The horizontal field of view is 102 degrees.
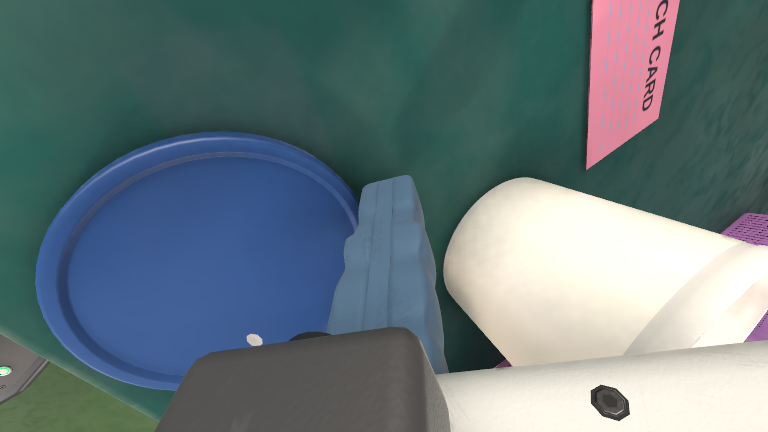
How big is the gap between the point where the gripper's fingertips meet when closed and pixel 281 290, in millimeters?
65

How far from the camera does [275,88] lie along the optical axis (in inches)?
4.35

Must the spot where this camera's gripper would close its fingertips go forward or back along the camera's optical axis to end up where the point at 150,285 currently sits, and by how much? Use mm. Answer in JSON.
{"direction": "back", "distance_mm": 25}

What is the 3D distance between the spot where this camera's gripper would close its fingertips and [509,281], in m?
0.07

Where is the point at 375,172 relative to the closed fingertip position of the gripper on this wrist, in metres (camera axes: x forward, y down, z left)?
(0.007, -0.012, 0.009)

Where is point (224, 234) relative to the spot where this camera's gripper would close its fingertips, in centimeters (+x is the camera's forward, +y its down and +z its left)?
(-2.0, 1.4, 6.5)

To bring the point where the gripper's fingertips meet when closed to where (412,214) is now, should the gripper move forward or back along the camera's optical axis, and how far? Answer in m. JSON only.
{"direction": "back", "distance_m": 0.028}

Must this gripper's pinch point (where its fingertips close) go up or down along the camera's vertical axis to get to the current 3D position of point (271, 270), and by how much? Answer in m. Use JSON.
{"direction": "down", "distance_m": 0.030}

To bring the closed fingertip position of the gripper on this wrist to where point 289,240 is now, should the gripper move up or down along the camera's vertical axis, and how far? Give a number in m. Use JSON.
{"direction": "down", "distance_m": 0.018}

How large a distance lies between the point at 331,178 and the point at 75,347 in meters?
0.11

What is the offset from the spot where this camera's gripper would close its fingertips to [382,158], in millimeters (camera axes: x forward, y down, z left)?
(5, -19, 6)

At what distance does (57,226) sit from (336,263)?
0.09 m

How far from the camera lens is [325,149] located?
0.13 m

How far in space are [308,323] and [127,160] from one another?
0.10 metres

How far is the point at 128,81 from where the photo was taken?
9.2 centimetres

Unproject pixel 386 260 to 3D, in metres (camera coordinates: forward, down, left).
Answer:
(0.092, 0.013, -0.001)

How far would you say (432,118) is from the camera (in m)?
0.14

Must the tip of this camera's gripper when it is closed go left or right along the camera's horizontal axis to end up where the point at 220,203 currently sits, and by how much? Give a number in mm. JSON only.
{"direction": "left", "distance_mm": 63}

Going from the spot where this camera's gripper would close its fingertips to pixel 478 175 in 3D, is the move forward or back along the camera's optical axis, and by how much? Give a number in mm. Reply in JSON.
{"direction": "forward", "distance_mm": 38}

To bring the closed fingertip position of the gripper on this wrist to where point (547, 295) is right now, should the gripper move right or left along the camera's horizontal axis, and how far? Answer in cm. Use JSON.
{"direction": "right", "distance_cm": 6.2}
